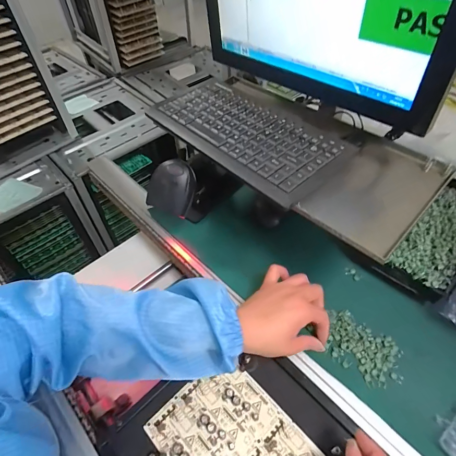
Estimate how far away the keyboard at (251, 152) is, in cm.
46.0
